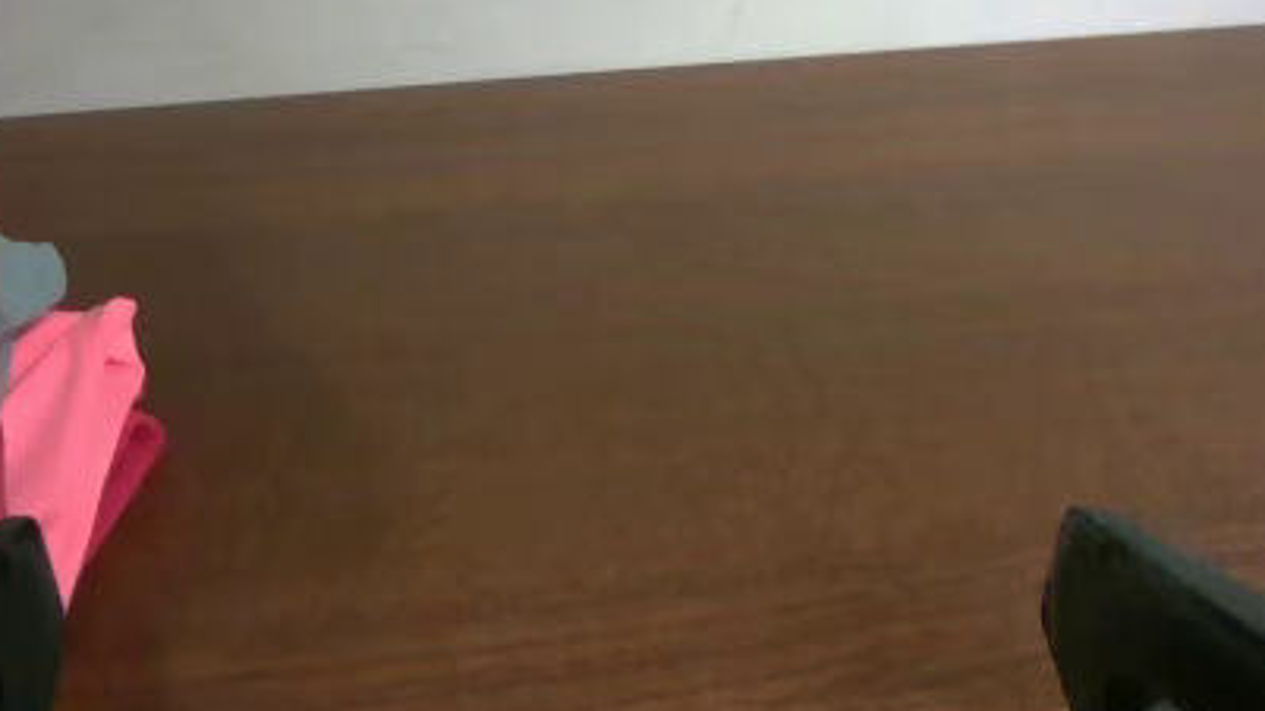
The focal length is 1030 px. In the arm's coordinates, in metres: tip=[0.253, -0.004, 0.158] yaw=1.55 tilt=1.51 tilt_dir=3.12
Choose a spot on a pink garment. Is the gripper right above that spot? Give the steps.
Pink garment: at (73, 410)
Spot straight below the gripper: below the image
Error right in the image ≈ -0.161 m
Error up in the image ≈ 0.184 m
Image right, in the arm's axes = (cos(yaw), sin(yaw)) = (cos(1.55), sin(1.55)) = (0.021, 1.000)
Image up, in the arm's axes = (-sin(yaw), cos(yaw)) = (-1.000, 0.021)
Move = error right * image right + error up * image up = -0.161 * (0.021, 1.000) + 0.184 * (-1.000, 0.021) = (-0.187, -0.157) m
New position = tip + move = (0.253, -0.004) + (-0.187, -0.157) = (0.066, -0.161) m
Distance to move = sqrt((-0.187)^2 + (-0.157)^2) = 0.244 m
Lined up (within 0.02 m)? 0.244 >= 0.02, so no
